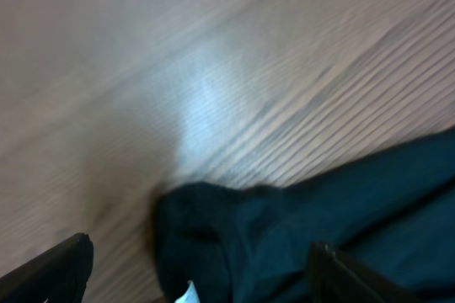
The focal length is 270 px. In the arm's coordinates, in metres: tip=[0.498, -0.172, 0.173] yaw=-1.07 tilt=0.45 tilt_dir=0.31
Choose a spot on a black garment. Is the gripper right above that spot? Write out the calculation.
Black garment: at (384, 206)
Where the gripper would land: (183, 183)
Offset right in the picture ≈ 0.204 m
Offset up in the picture ≈ -0.021 m
Picture right, in the arm's axes = (cos(yaw), sin(yaw)) = (cos(-1.07), sin(-1.07)) = (0.480, -0.877)
Picture up, in the arm's axes = (-sin(yaw), cos(yaw)) = (0.877, 0.480)
Move = offset right · picture right + offset up · picture up = 0.204 · (0.480, -0.877) + (-0.021) · (0.877, 0.480) = (0.080, -0.189) m
Goal = tip + move = (0.498, -0.172) + (0.080, -0.189) = (0.578, -0.361) m
Distance to move = √(0.080² + (-0.189)²) = 0.205 m
Lined up (within 0.02 m)? 0.205 ≥ 0.02, so no
